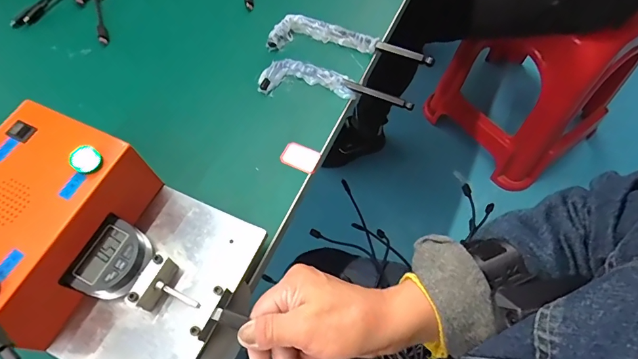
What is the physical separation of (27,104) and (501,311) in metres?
0.382

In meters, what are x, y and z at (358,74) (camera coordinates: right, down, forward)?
(0.043, -0.114, 0.435)

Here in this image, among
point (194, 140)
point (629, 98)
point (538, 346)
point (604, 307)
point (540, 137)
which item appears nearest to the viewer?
point (604, 307)

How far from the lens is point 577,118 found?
1271 millimetres

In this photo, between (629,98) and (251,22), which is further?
(629,98)

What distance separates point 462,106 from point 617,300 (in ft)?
3.389

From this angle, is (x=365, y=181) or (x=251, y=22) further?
(x=365, y=181)

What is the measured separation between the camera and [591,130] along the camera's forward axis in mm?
1187

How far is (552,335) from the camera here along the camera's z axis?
0.673 feet

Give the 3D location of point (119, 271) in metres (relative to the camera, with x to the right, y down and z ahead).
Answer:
(-0.143, 0.066, 0.286)

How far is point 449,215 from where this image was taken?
1285 mm

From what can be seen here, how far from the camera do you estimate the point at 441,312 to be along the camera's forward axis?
0.267 meters

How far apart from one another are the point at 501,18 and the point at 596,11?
0.187 m

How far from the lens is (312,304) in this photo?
0.265 meters

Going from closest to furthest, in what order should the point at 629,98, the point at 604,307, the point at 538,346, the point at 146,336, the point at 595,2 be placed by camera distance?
the point at 604,307
the point at 538,346
the point at 146,336
the point at 595,2
the point at 629,98

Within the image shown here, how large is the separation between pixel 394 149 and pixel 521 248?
98.3 centimetres

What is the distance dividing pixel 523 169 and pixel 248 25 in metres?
0.952

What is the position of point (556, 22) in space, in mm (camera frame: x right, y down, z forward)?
(460, -304, 770)

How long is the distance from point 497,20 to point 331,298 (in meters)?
0.835

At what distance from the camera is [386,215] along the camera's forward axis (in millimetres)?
1278

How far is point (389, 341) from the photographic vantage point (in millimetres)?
264

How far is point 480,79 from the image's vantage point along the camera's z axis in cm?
130.7

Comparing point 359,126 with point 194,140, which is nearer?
point 194,140
